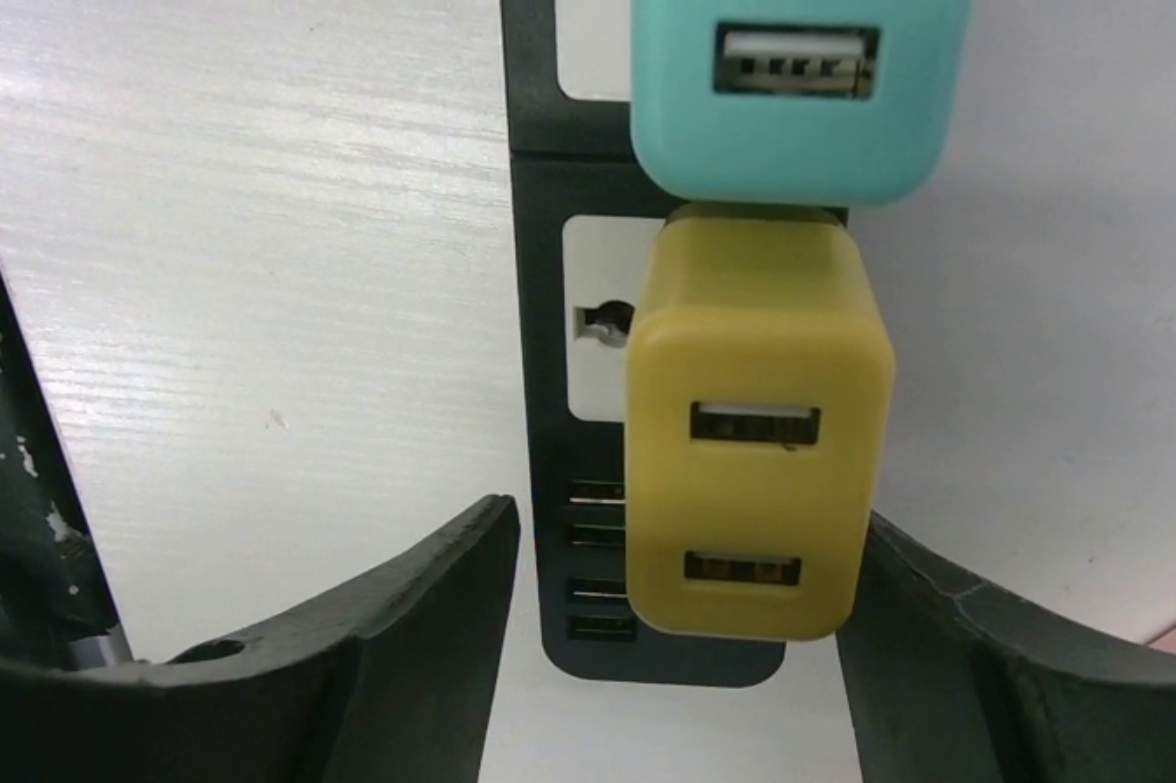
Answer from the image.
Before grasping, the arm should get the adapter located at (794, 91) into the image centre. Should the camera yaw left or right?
right
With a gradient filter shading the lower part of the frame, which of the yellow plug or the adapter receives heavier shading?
the yellow plug
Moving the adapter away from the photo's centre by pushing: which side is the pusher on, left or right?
left
